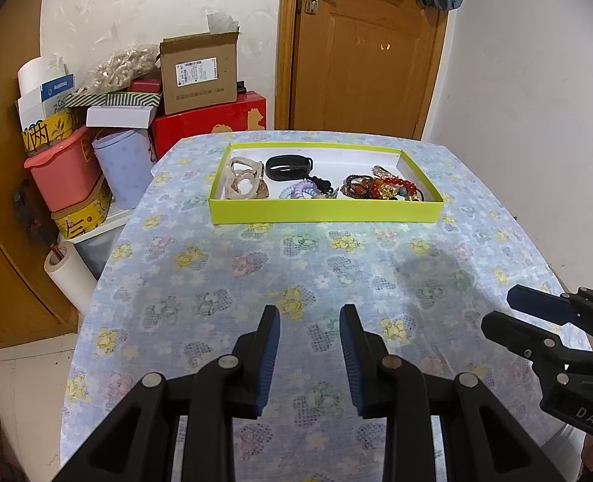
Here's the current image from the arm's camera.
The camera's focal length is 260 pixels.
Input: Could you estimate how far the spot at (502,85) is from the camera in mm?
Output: 777 mm from the camera.
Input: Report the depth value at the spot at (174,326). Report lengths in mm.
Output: That's 189 mm.
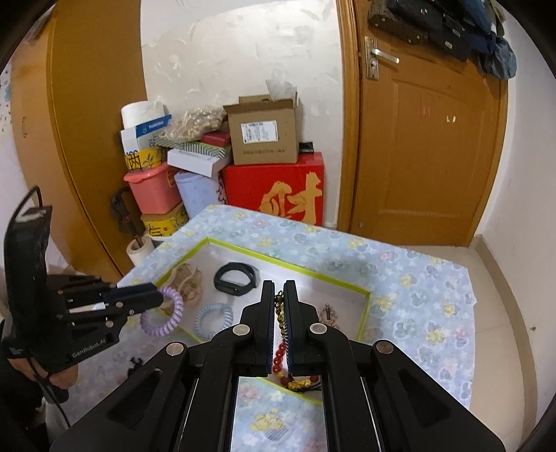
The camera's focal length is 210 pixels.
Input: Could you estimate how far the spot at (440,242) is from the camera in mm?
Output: 985 mm from the camera.
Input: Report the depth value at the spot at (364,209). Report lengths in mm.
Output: That's 961 mm.
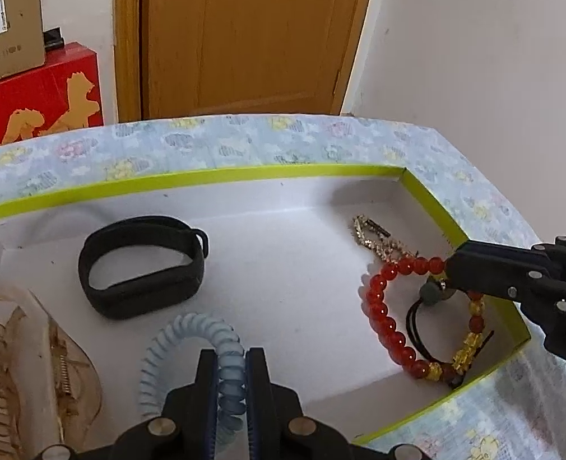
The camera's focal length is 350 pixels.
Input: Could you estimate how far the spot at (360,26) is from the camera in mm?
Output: 1142 mm from the camera.
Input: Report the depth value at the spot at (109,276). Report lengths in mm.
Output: That's 160 mm.
